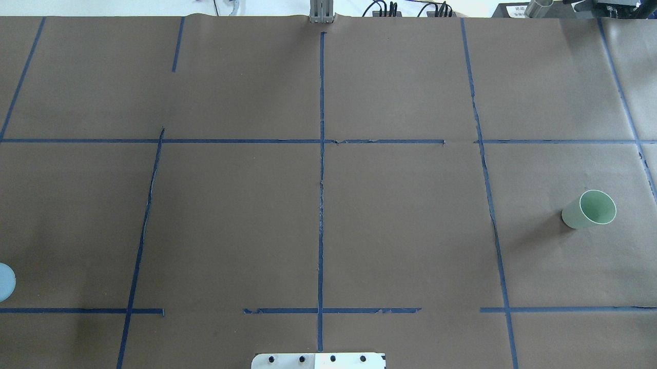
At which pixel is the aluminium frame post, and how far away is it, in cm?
(321, 11), 99.2 cm
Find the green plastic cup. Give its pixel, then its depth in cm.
(594, 207), 80.2 cm
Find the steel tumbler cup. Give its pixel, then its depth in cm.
(534, 9), 108.1 cm
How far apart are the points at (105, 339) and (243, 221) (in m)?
0.362
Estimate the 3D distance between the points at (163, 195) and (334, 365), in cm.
54.0
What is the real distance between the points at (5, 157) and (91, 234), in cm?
31.3
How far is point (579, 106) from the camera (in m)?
0.936
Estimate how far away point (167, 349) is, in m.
0.726
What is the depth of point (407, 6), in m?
1.197
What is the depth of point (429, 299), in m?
0.765
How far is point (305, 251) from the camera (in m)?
0.801
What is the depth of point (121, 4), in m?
1.193
